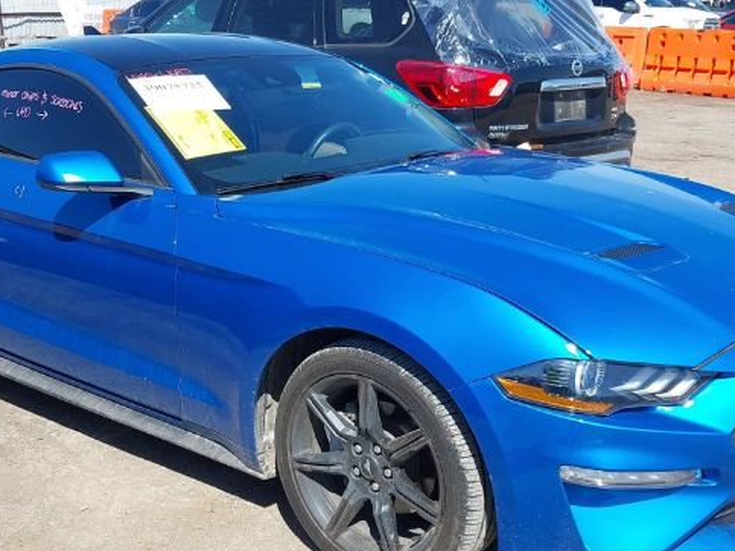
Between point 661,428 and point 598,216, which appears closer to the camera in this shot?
point 661,428

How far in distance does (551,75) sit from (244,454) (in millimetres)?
3868

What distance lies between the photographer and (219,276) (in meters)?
3.28

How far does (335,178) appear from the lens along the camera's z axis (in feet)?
12.0

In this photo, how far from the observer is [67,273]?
3.76 m

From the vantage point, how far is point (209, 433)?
348 centimetres

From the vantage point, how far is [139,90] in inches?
147

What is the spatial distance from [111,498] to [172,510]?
0.25 metres

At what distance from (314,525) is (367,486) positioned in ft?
0.88

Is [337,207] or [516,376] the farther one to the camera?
[337,207]

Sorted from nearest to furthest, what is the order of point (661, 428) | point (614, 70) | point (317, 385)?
point (661, 428) → point (317, 385) → point (614, 70)

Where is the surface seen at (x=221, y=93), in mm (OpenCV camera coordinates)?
(-541, -673, 3856)

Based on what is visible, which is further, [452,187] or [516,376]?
[452,187]

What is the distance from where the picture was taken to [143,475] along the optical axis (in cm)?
391

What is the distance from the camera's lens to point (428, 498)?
301 cm

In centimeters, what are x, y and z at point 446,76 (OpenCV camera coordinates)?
(47, -119, 624)

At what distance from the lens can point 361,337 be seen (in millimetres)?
3014

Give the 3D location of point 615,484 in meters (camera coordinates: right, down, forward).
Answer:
(0.63, 0.53, 2.66)

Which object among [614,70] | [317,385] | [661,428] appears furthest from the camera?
[614,70]

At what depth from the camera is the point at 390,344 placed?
9.58 ft

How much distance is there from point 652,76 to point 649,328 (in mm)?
16314

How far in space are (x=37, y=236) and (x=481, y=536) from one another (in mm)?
2007

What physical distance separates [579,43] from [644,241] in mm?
3986
